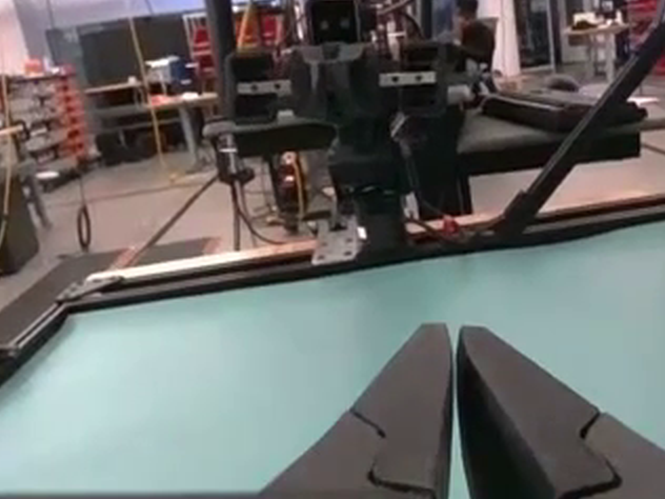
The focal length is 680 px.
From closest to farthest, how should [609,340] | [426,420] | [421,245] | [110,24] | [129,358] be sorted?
[426,420] < [609,340] < [129,358] < [421,245] < [110,24]

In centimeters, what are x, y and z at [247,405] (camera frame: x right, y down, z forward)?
(-6.1, 11.3, 50.7)

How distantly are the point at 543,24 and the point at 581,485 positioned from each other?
4646 millimetres

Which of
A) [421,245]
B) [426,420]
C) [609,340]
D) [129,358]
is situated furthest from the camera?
[421,245]

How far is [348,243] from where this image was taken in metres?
0.77

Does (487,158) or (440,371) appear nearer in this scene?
(440,371)

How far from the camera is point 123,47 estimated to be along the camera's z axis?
4.63 metres

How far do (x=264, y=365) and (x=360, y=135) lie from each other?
28.0cm

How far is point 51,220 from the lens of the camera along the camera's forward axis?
3.97 metres

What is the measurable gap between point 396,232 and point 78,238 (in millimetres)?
3019

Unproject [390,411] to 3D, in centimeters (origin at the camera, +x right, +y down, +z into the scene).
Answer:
(0.6, 1.8, 7.5)

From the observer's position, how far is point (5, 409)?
57.6 cm

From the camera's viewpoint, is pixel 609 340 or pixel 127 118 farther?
pixel 127 118

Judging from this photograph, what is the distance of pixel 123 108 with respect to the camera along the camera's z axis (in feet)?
15.20

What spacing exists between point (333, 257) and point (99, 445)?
318 millimetres

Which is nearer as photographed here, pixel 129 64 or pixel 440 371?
pixel 440 371

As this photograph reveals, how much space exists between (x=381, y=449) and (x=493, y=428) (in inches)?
0.75

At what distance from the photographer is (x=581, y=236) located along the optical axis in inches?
27.41

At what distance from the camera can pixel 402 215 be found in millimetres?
762

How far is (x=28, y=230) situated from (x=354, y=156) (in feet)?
11.46

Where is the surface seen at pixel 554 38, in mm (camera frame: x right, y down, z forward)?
(1445, -1369, 4284)

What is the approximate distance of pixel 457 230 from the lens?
0.75m

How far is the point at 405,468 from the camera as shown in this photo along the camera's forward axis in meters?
0.06
